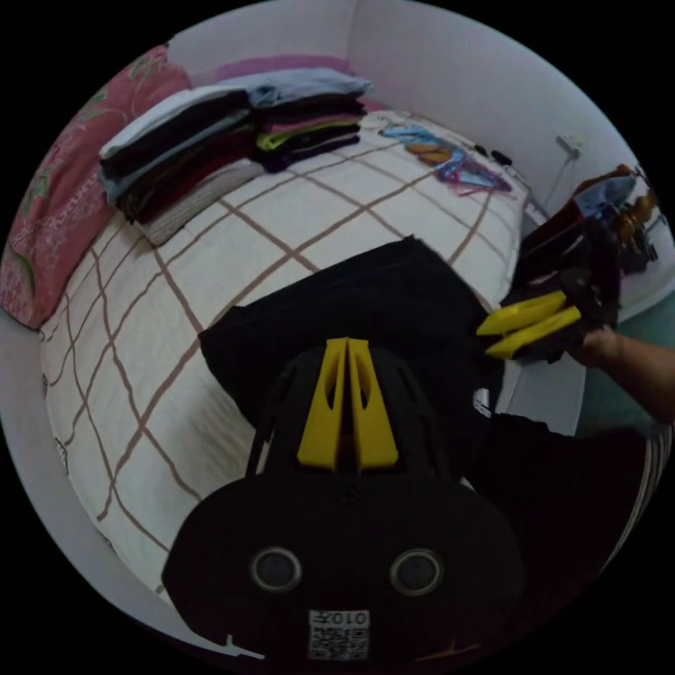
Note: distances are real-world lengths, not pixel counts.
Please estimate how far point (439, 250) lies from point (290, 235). 14.2 inches
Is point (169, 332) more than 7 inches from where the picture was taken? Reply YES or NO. YES
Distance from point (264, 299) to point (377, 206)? 15.2 inches
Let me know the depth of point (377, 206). 17.5 inches
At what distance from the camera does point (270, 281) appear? 14.1 inches
